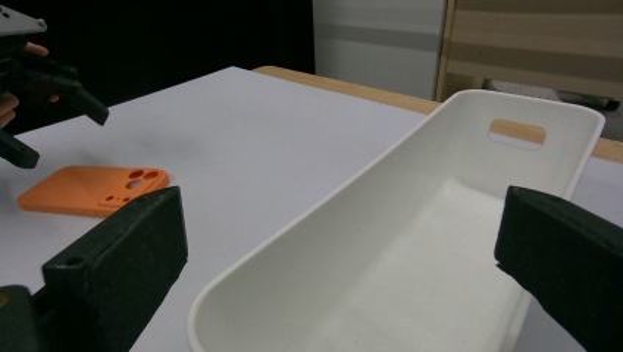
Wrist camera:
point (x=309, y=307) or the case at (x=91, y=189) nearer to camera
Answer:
point (x=309, y=307)
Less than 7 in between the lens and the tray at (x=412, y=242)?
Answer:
no
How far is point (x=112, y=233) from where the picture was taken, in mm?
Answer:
65
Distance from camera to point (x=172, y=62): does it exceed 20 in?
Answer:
yes
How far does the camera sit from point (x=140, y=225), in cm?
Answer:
7
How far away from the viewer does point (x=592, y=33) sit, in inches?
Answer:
42
